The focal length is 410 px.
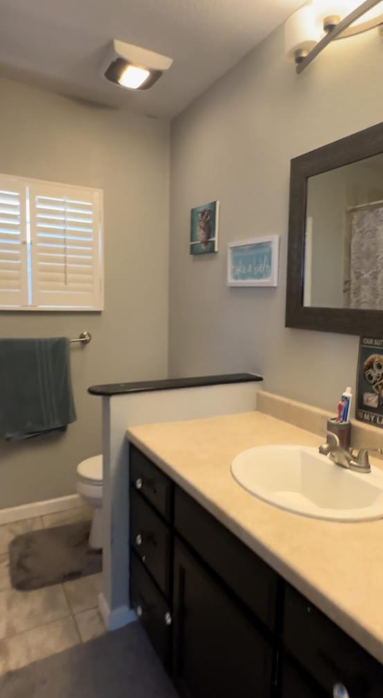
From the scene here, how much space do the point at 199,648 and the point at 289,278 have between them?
4.06 feet

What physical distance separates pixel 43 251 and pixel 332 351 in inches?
63.3

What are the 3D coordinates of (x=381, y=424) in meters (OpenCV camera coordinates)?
(0.58, 0.23, 1.27)

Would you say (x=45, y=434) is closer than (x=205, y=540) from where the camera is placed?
No

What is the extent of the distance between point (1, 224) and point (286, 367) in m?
1.61

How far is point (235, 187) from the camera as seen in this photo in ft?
6.29

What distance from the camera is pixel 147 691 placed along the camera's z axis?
4.47ft

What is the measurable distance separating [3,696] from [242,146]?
2.26 m

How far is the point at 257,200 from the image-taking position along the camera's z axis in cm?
178

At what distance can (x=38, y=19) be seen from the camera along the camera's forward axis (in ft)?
5.29

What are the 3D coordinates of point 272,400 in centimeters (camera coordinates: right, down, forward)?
(33, 21, 169)

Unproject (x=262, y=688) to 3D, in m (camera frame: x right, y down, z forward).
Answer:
(0.15, 0.71, 0.86)

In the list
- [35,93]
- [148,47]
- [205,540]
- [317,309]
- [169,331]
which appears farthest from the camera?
[169,331]

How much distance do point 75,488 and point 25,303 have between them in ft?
3.78

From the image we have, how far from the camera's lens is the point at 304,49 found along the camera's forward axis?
143 centimetres

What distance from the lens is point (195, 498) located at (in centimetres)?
107

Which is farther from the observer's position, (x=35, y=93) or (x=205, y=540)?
(x=35, y=93)

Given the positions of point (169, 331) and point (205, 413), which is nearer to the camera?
point (205, 413)

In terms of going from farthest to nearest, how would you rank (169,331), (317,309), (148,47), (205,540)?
1. (169,331)
2. (148,47)
3. (317,309)
4. (205,540)

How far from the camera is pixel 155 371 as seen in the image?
2666 mm

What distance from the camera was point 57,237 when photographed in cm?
226

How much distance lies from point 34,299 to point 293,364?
144cm

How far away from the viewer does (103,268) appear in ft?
7.89
